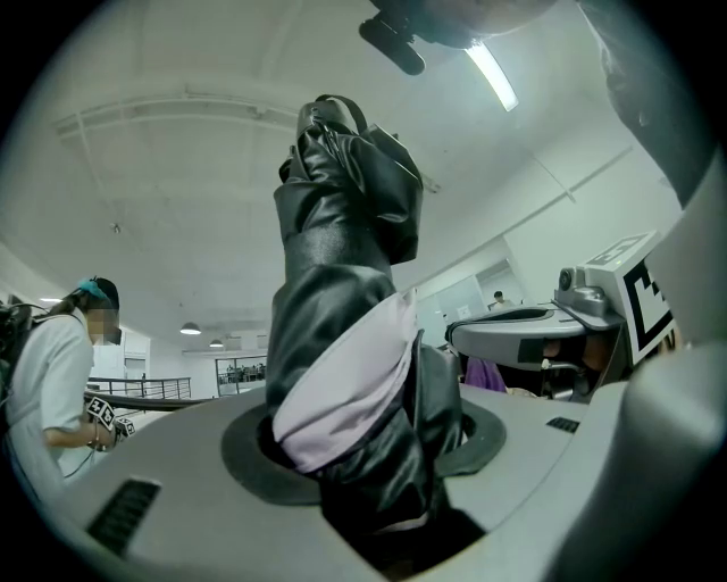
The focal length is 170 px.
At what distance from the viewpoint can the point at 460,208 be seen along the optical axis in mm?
2446

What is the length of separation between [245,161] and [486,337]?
2.877 meters

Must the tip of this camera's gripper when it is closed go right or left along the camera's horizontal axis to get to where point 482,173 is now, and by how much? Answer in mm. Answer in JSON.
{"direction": "right", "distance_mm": 1893}

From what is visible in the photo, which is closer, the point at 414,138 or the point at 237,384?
the point at 414,138

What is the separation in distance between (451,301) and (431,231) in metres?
2.328

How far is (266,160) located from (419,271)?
3.071 m

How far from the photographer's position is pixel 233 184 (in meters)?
1.918

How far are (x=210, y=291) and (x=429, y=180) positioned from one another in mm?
5758

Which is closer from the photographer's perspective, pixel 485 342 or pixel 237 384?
pixel 485 342

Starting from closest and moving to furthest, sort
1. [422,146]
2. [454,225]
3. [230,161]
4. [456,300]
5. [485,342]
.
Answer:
[485,342], [230,161], [422,146], [454,225], [456,300]

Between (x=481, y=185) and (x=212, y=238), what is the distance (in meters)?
4.793

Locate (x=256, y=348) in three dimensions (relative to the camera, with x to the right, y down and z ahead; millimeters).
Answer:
(-4258, 2286, 6036)

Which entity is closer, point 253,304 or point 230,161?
point 230,161

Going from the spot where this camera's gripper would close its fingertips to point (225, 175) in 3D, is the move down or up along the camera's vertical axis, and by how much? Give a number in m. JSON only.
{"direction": "up", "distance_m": 1.674}

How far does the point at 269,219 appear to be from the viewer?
2737 millimetres

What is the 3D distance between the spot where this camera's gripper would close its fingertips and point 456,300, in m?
4.854

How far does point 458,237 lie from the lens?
2544 mm

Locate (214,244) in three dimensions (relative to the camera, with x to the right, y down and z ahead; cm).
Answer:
(-295.9, -92.8, 272.7)

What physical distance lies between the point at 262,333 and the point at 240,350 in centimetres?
112.5

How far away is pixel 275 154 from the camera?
1738 millimetres

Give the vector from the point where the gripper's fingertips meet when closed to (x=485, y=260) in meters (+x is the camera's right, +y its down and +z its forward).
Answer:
(2.966, -0.793, 3.490)

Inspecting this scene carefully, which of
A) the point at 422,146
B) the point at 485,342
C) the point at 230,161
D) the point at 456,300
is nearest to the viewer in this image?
the point at 485,342

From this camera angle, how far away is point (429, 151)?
6.622 feet

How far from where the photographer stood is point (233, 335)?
550.6 centimetres

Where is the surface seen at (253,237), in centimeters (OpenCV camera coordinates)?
(-213.5, -107.1, 295.8)

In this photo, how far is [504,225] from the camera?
1.965 metres

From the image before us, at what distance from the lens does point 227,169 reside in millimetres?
1679
